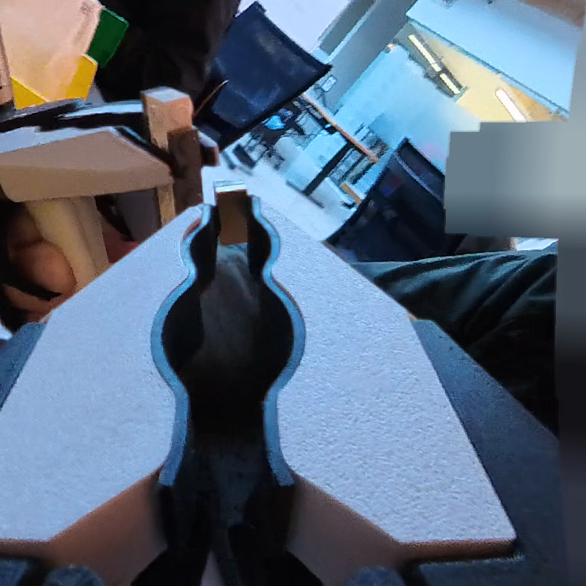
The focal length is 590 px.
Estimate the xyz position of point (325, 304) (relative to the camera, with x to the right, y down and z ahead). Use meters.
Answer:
(0.005, 0.002, 0.101)

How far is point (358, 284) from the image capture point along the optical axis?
0.345 ft

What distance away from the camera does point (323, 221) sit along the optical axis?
16.125 feet

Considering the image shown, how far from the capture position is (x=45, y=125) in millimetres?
230

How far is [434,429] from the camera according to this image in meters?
0.080

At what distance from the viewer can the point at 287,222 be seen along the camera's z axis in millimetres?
121

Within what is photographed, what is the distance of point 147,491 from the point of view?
0.229 feet

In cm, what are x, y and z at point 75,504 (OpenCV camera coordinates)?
(-2.5, 2.4, 6.7)

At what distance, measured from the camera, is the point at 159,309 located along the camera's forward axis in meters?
0.097

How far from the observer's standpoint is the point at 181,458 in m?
0.074

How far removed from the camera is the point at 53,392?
0.080m

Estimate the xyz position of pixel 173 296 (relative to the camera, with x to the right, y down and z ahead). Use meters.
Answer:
(-0.021, 0.000, 0.100)
